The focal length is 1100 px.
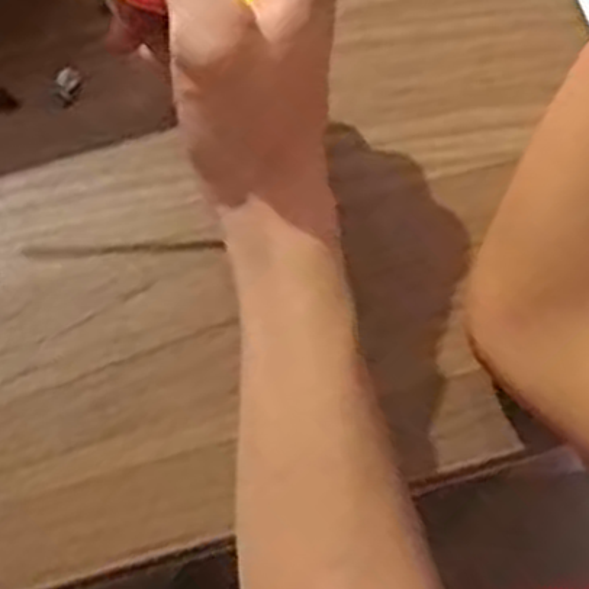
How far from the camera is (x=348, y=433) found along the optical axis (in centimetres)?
33.4

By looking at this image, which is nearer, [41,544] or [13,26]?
[41,544]

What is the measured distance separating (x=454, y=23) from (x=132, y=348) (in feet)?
0.609

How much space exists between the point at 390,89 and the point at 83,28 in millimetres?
124

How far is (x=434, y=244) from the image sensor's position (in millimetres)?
411

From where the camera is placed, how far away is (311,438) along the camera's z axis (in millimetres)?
337

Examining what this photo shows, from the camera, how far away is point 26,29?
0.432 metres

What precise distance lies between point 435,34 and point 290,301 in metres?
0.158

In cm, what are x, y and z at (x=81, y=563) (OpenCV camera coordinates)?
(-7.2, 9.1, 37.6)

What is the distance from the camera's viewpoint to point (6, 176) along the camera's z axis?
0.425 m

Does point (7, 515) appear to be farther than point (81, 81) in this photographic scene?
No

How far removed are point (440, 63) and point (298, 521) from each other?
201 millimetres

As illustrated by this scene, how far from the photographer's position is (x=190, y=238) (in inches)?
16.28

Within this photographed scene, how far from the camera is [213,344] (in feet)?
1.313

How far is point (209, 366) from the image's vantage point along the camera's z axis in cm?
39.8

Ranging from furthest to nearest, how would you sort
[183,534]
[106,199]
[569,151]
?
[106,199] → [183,534] → [569,151]

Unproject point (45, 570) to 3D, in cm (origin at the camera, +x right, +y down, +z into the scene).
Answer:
(-8.4, 9.4, 37.5)

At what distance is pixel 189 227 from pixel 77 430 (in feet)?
0.280

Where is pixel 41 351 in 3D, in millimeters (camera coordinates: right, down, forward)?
(-93, 21, 402)

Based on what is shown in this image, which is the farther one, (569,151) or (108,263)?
(108,263)

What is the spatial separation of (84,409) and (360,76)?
0.548 ft

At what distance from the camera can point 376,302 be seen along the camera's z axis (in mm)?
406

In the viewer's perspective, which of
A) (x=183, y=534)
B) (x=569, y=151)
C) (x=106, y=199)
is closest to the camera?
(x=569, y=151)
